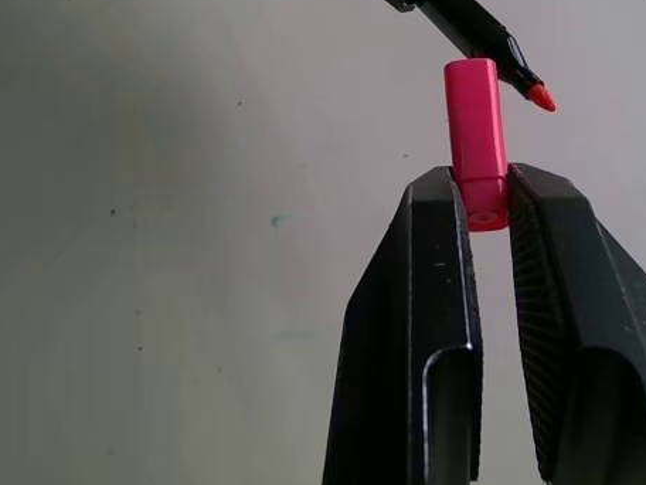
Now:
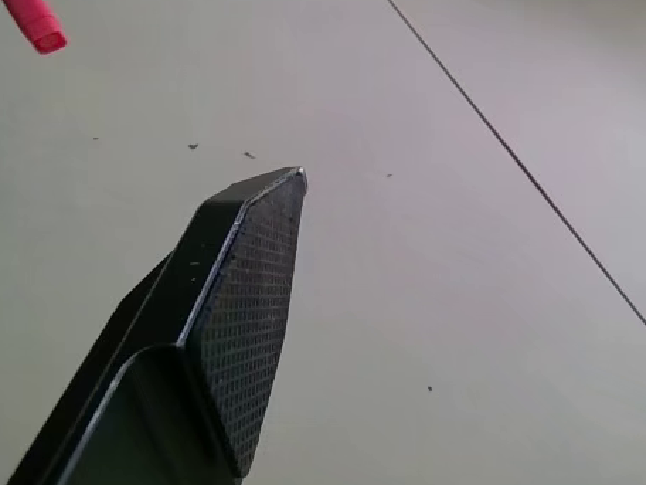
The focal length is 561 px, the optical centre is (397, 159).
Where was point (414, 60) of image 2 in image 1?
out of view
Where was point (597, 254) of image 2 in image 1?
out of view
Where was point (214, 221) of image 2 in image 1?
on the gripper
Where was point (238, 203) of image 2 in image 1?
on the gripper
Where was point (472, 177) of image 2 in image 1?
out of view
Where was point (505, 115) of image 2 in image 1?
out of view
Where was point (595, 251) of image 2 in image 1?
out of view
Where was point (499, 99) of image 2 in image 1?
out of view
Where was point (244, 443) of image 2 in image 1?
on the gripper
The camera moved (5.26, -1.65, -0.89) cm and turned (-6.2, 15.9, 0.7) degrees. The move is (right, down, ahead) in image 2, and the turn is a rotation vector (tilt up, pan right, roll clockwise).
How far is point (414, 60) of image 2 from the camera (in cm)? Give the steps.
Match in image 1: out of view, so can't triangulate
Depth by eye: about 28.1 cm
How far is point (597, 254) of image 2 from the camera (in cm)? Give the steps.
Match in image 1: out of view, so can't triangulate
Depth by eye: about 23.9 cm
